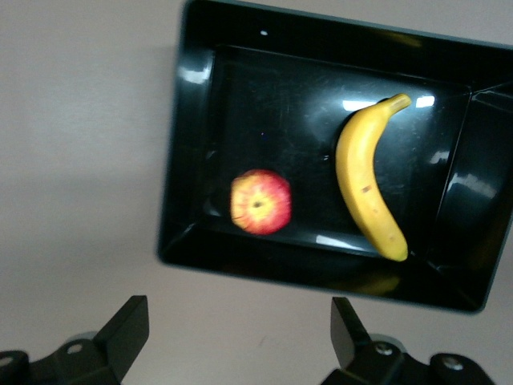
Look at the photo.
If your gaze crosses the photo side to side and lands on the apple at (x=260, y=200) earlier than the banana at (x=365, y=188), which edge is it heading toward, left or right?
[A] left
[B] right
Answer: [B] right
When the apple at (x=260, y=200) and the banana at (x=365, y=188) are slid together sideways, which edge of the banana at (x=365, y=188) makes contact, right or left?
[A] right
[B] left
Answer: [B] left
